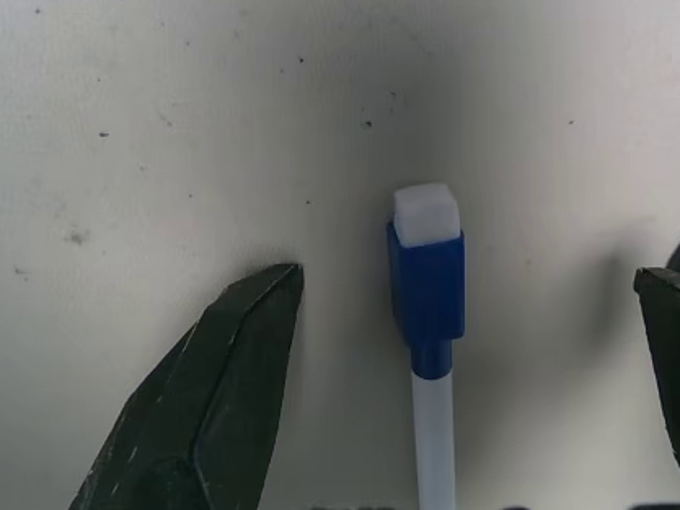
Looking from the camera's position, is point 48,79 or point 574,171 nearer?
point 48,79

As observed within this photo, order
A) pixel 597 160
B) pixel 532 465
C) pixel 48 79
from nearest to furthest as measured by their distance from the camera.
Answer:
pixel 48 79
pixel 597 160
pixel 532 465

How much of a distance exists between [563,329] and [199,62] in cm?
10.0

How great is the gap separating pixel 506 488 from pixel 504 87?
114mm

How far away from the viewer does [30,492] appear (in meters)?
0.146

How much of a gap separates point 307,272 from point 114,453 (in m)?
0.058

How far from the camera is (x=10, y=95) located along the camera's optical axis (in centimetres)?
10.3

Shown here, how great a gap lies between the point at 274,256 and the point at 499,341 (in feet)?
0.189

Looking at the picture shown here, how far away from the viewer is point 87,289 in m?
0.123

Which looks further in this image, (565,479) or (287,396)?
(565,479)

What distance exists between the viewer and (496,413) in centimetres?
16.0

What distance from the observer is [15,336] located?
0.126 m

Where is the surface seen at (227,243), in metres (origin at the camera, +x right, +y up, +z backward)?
(-0.021, 0.002, -0.123)

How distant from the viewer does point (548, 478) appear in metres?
0.177

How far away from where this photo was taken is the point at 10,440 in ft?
0.452

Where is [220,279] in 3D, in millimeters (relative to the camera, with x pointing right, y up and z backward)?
(-22, -5, -127)

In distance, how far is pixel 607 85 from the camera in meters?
0.119

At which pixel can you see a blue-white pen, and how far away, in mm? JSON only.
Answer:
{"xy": [428, 320], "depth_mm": 129}
